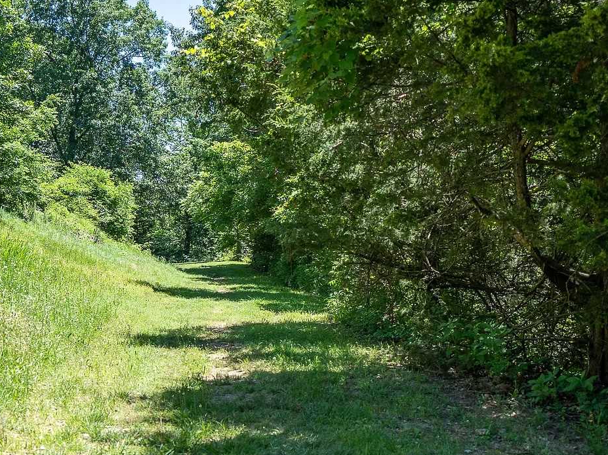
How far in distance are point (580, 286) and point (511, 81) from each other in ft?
7.81

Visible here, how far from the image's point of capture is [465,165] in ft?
22.8

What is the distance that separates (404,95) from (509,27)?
59.2 inches

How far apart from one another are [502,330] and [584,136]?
275 centimetres

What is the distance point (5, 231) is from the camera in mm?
15050

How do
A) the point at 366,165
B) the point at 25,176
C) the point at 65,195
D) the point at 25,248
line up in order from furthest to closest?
1. the point at 65,195
2. the point at 25,176
3. the point at 25,248
4. the point at 366,165

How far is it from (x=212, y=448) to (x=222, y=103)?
8995 millimetres

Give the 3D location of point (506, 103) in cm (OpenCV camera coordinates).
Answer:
(179, -110, 558)

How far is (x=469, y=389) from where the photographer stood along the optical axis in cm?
750

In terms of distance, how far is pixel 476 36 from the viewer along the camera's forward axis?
585cm

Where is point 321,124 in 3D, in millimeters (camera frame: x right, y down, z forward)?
(262, -1643, 9655)

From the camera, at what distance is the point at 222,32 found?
39.5ft

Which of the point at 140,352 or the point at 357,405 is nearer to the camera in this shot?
the point at 357,405

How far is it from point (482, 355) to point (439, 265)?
1815 millimetres

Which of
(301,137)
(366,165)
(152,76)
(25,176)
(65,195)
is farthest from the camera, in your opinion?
(152,76)

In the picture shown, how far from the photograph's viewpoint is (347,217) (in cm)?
924

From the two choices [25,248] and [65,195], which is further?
[65,195]

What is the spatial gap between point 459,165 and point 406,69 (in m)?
1.26

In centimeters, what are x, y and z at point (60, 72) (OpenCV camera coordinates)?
(-1634, -1038, 3900)

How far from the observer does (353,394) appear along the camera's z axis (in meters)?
7.01

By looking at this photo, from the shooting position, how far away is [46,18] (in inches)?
1583

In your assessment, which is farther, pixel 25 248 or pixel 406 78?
pixel 25 248

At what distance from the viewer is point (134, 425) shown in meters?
5.49
